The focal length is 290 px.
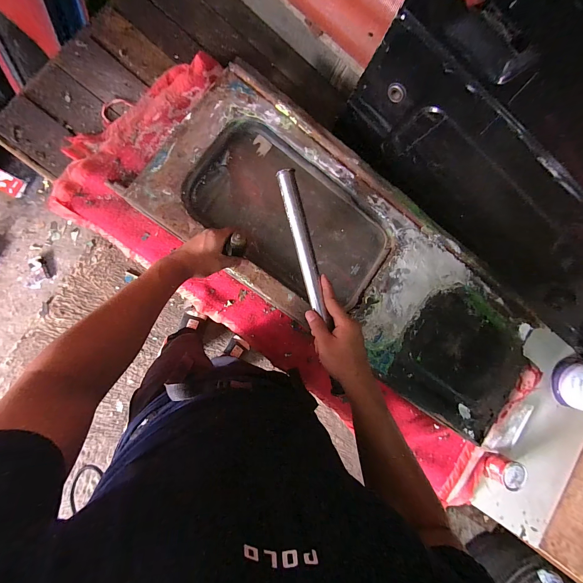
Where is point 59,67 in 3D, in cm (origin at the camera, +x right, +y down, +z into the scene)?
(-50.8, -49.1, 62.9)

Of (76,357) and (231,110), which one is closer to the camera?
(76,357)

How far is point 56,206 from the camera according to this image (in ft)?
1.982

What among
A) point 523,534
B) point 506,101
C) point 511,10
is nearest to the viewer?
point 511,10

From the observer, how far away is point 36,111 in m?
0.610

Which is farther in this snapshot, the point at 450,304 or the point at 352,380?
the point at 450,304

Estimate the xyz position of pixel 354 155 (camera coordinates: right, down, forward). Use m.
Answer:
(0.141, -0.303, 0.641)

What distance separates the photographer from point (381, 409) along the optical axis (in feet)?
1.258

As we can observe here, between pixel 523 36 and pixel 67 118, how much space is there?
831 millimetres

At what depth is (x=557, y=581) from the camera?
115.4 centimetres

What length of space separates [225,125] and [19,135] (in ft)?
1.397

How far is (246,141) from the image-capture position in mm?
633

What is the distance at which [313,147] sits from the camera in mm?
643

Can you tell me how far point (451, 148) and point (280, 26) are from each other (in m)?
0.552

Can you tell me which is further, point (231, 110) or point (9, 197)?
point (9, 197)

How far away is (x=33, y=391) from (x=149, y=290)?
16.7 cm

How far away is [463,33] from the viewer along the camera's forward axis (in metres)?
0.412

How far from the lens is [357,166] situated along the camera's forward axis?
648 mm

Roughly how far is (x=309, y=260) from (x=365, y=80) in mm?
406

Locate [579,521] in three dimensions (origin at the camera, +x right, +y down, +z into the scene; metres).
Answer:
(0.783, 0.624, 0.780)

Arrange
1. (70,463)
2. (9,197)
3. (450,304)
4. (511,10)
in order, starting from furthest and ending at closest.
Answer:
1. (9,197)
2. (450,304)
3. (511,10)
4. (70,463)

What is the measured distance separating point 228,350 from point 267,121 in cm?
92.5

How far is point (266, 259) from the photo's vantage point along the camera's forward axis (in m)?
0.640
